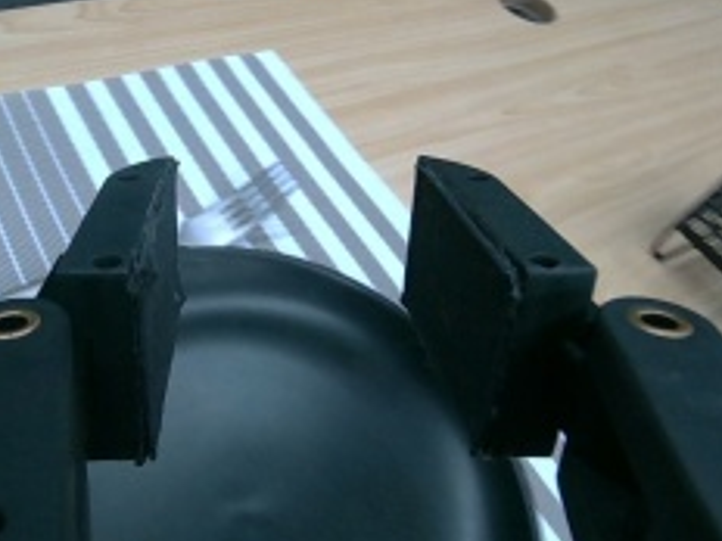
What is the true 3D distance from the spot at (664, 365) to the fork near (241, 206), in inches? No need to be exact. 11 inches
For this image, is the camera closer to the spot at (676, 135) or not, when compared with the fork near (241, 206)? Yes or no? No
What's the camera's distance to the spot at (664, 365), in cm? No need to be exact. 7 centimeters
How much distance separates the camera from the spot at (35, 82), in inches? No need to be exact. 14 inches
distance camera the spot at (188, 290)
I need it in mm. 284 millimeters
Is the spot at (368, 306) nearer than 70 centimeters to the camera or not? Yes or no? Yes
